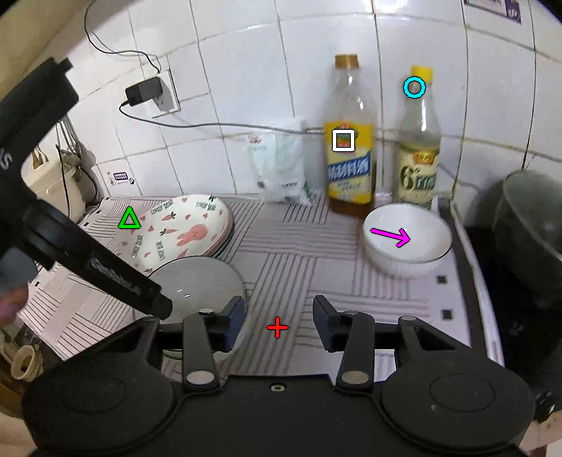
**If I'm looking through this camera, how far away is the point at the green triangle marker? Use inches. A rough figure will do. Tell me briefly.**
The camera is 23 in from the point at the green triangle marker.

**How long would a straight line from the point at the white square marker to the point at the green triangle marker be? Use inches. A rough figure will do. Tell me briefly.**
Best guess: 21 in.

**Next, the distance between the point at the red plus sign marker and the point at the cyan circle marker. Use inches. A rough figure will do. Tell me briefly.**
That's roughly 14 in.

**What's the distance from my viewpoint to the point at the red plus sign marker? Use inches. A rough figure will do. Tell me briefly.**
It's 12 in away.

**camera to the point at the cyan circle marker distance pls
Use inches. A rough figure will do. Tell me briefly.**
11 in or so.

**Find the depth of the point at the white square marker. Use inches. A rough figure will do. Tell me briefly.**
The depth is 14 in.

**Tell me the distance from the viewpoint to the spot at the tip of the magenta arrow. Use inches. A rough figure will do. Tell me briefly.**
13 in.

